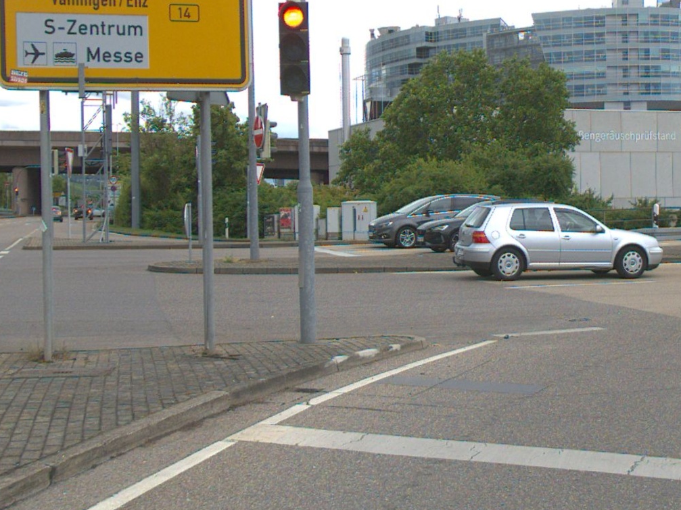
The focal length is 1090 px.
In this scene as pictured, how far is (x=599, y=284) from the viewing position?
775 inches

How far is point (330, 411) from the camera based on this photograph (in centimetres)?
794

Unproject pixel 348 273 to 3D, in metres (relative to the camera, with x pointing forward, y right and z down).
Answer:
(23.10, 0.17, 0.37)

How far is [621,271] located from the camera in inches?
822

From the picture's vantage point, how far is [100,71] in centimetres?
999

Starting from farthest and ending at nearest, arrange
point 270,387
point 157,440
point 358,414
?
point 270,387
point 358,414
point 157,440

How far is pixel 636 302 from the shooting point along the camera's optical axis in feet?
53.3

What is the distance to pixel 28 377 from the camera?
930cm

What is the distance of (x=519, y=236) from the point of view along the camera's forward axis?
20629 mm

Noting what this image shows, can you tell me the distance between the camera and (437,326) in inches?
542

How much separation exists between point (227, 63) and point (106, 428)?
4370 millimetres

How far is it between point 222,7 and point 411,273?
13340 millimetres

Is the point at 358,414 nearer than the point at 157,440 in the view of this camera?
No

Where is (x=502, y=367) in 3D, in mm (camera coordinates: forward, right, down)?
(10000, 1483, 987)

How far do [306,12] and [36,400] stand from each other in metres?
4.72

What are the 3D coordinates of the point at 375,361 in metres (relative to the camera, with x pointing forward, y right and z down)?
(10.36, 0.33, 0.96)

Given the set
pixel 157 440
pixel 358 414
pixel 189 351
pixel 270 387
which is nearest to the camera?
pixel 157 440

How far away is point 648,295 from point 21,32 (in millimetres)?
11148

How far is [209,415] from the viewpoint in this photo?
7.65 meters

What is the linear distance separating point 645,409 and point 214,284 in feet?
43.7

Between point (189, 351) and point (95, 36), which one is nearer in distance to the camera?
point (95, 36)

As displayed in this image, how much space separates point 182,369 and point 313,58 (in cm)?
322

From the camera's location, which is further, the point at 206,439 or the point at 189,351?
the point at 189,351
